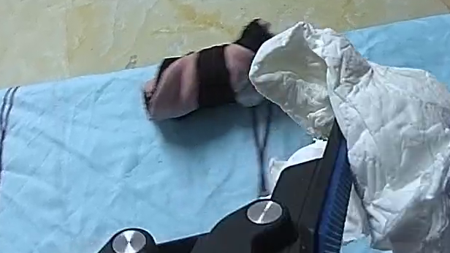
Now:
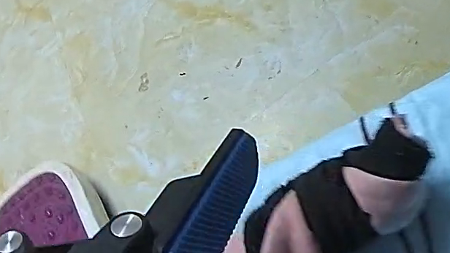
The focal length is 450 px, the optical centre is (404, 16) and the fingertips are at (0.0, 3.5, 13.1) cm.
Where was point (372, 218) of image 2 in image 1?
[232, 77]
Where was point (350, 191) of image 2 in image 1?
[224, 55]
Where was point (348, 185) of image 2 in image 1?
[225, 51]
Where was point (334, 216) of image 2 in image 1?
[213, 70]
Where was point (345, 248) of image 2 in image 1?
[215, 100]
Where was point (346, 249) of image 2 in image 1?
[216, 102]
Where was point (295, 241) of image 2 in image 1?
[185, 75]
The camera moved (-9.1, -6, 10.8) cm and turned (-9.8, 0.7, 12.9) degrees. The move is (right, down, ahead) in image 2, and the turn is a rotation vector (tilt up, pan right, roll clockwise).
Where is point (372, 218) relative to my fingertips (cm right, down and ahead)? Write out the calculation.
Same point in image 1: (232, 77)
Lens distortion: significant, but it mostly cancels in the depth
Without the rotation = (232, 77) rotated by (9.8, -0.7, -12.9) degrees = (238, 37)
Shift in y = 37 - 218 = -181 px
Pixels from centre = 37 - 16 = 21 px
Depth = (focal length * move down - pixels from centre * move ahead) / shift = (450 * (-6) - 21 * 10.8) / (-181) = (-2700 - 226.8) / (-181) = -2926.8 / (-181) = 16.2 cm
Right of the camera: about -1.2 cm
Down from the camera: about 7.8 cm
Offset = (right, down, depth) - fingertips = (-1.2, 7.8, 16.2) - (0.0, 3.5, 13.1) = (-1.2, 4.3, 3.1) cm
Would closing now pinch that exact spot? no
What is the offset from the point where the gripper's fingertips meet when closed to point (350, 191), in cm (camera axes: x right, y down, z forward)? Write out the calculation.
Same point in image 1: (224, 55)
Lens distortion: significant, but it mostly cancels in the depth
Without the rotation = (224, 55) rotated by (9.8, -0.7, -12.9) degrees = (224, 18)
Shift in y = 18 - 191 = -173 px
Pixels from centre = 18 - 16 = 2 px
Depth = (focal length * move down - pixels from centre * move ahead) / shift = (450 * (-6) - 2 * 10.8) / (-173) = (-2700 - 21.6) / (-173) = -2721.6 / (-173) = 15.7 cm
Right of the camera: about -2.0 cm
Down from the camera: about 6.5 cm
Offset = (right, down, depth) - fingertips = (-2.0, 6.5, 15.7) - (0.0, 3.5, 13.1) = (-2.0, 3.0, 2.6) cm
Would closing now pinch that exact spot? no
